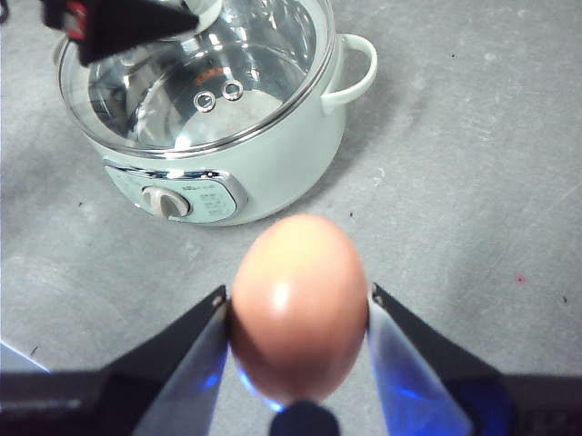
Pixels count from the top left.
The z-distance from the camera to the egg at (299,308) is 10.6 centimeters.
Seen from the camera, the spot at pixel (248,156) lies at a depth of 31.6 centimeters.
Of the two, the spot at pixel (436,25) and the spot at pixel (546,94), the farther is the spot at pixel (436,25).
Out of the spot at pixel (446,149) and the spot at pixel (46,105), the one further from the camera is the spot at pixel (46,105).
